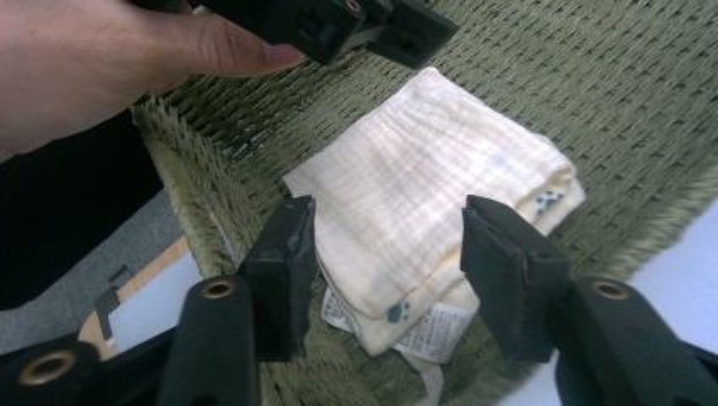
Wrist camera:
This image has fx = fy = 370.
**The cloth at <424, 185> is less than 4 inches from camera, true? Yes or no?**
no

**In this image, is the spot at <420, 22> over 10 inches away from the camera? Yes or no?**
no

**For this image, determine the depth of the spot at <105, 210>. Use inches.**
43.5 inches

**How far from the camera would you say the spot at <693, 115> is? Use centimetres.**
21.5 centimetres

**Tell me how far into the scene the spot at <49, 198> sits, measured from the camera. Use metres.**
0.961 metres

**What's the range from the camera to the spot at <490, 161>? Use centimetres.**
20.7 centimetres

